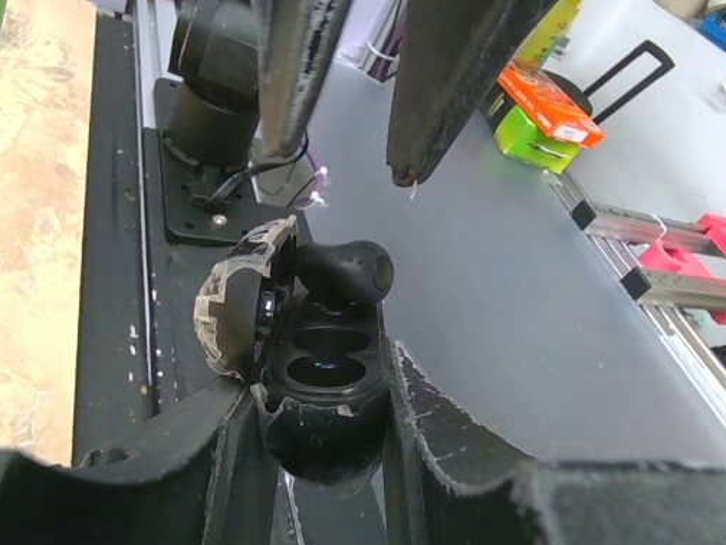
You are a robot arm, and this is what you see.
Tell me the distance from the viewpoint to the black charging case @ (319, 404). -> 9.7 centimetres
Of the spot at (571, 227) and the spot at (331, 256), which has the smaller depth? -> the spot at (331, 256)
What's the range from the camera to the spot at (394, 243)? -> 48.7 centimetres
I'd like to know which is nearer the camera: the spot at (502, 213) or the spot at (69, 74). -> the spot at (69, 74)
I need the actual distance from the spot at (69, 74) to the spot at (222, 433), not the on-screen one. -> 47.4 centimetres
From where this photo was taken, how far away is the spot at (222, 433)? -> 8.2 centimetres
